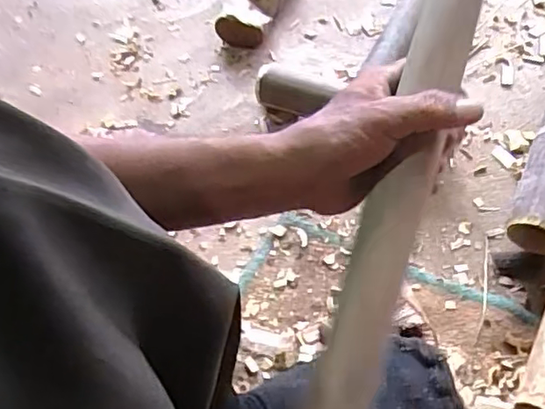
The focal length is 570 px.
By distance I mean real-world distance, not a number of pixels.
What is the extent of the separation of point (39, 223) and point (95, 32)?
2.371ft

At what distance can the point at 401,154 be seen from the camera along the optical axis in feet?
1.184

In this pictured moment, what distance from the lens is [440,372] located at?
18.77 inches

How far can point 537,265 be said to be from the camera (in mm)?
580

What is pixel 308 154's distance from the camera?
0.359m

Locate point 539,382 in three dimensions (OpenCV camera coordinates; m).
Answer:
(0.234, 0.155, 0.478)

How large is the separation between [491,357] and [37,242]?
1.517 ft

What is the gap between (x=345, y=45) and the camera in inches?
31.48

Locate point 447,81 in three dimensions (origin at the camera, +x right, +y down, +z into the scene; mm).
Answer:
(121, -85, 375)

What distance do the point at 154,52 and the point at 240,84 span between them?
0.151m

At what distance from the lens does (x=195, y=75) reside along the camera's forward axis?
0.804 metres

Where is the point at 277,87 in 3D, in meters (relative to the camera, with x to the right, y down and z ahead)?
(0.011, -0.145, 0.703)

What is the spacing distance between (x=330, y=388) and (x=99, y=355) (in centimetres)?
15.0

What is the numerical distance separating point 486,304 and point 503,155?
0.662ft

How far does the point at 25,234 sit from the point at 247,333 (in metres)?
0.407

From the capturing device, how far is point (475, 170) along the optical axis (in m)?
0.668

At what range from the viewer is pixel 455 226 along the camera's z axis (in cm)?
63.3

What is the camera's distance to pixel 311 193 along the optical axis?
377mm
